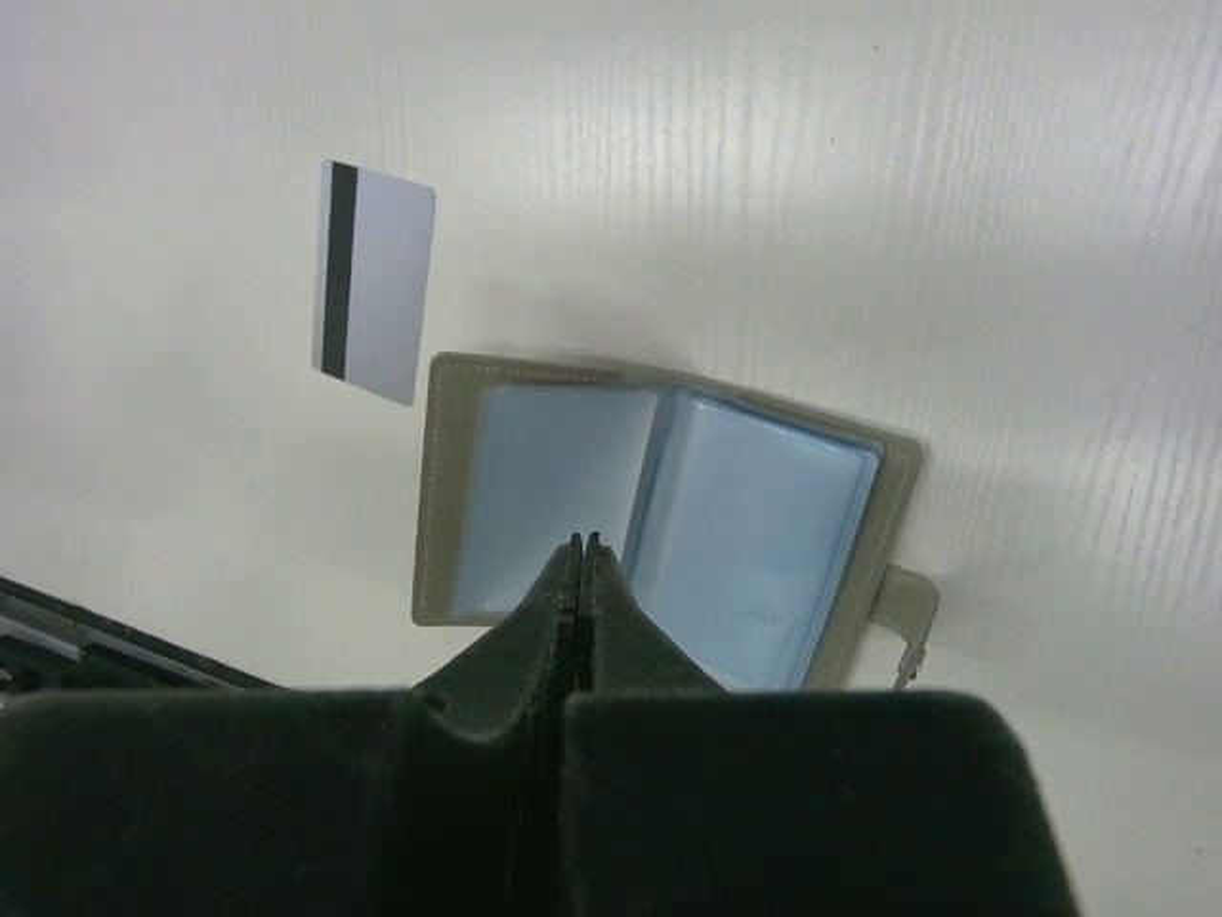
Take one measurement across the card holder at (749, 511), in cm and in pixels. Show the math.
Real size ≈ 15.7 cm
Edges: (422, 472), (906, 571)
Size in pixels = √((906 − 422)² + (571 − 472)²) = 494 px
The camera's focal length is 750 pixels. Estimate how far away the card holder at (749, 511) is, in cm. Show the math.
Distance from the camera = focal length × real size / size in pixels = 750 × 15.7 / 494 = 23.8 cm
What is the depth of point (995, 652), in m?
0.231
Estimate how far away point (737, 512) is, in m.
0.245
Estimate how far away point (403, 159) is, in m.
0.270
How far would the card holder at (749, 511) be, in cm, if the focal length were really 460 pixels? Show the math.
Distance from the camera = focal length × real size / size in pixels = 460 × 15.7 / 494 = 14.6 cm
